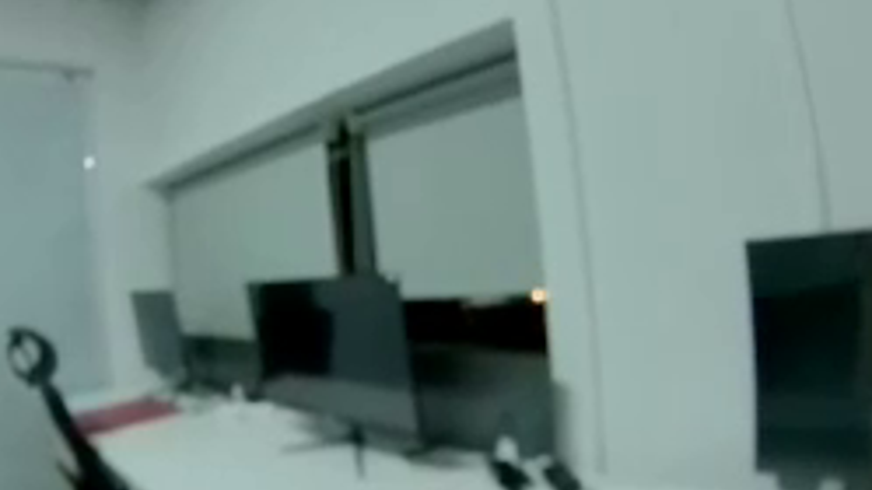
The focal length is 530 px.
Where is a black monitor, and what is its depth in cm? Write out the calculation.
Pixel: (334, 341)
Opposite edges: (326, 280), (343, 426)
Span in pixels = √((343 − 326)² + (426 − 280)²) = 147 px
Real span ≈ 35.9 cm
Depth = focal length × real span / span in pixels = 530 × 35.9 / 147 = 129.4 cm
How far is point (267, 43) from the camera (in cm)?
180.8
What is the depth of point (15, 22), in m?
2.13
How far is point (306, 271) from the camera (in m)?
1.94
